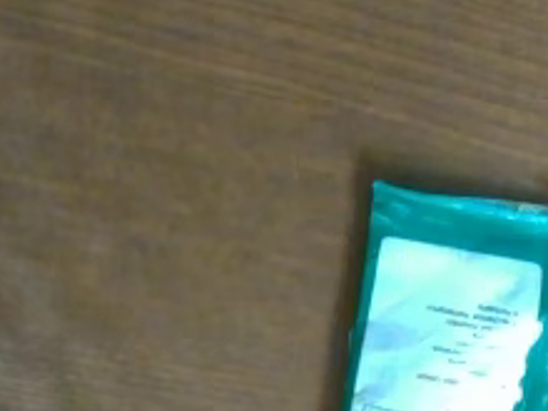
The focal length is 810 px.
Tell me how far into the scene point (369, 88) sits, measured from the camera. A rough figure will do.
12 inches
How far away from the viewer does point (280, 46) sit? A rough figure will do.
12 inches
From this vantage point, how far off is point (160, 227)? A rough figure will do.
12 inches
